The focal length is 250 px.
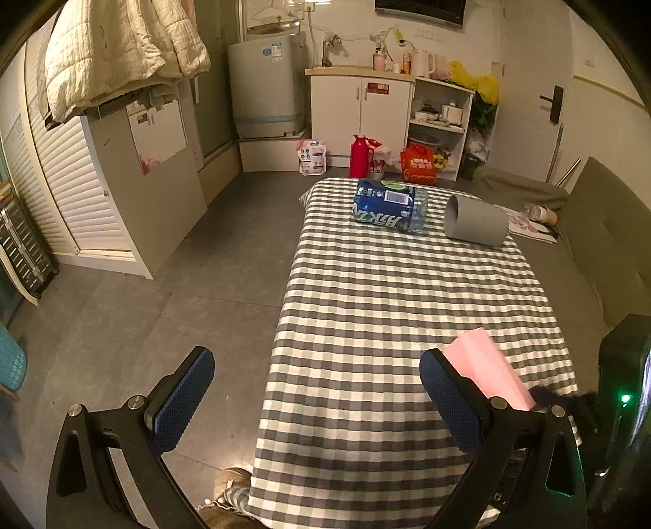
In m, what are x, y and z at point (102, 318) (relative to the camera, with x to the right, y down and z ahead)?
(-1.014, 0.187, 0.852)

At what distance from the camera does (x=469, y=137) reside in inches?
61.82

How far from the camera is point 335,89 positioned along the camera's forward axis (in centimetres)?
137.4

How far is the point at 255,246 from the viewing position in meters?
1.17

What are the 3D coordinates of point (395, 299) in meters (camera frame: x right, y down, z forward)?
(0.092, 0.024, 0.284)

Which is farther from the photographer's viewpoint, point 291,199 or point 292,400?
point 291,199

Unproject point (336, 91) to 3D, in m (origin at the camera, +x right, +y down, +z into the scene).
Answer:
(0.140, -1.303, 1.382)

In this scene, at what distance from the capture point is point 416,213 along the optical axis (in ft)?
1.09

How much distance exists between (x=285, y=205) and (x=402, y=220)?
3.825 feet

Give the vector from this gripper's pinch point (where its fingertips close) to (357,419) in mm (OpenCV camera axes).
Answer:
(36, 88, 62)

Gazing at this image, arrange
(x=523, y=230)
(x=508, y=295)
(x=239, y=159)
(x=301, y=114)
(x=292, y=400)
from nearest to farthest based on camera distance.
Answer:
(x=292, y=400)
(x=508, y=295)
(x=523, y=230)
(x=301, y=114)
(x=239, y=159)

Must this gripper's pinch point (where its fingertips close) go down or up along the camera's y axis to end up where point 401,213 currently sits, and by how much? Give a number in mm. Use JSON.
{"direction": "up", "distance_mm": 130}

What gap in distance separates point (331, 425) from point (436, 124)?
6.692ft

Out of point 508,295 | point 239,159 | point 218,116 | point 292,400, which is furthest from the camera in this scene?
point 239,159

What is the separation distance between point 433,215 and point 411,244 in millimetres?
112

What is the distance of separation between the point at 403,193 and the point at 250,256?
0.89 meters

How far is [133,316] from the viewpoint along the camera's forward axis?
874 millimetres

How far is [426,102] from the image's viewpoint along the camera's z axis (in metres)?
1.46

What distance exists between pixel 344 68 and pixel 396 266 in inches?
66.47

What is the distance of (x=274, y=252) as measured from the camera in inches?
44.37

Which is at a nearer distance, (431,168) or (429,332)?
(429,332)

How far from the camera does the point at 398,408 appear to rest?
0.647ft

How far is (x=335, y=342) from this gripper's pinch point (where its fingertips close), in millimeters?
123

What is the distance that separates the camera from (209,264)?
1.08 meters

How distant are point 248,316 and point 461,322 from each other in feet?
2.50

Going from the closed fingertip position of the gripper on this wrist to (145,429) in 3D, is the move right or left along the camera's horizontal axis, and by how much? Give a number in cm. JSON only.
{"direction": "left", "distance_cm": 5.2}

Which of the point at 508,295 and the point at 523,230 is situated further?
the point at 523,230
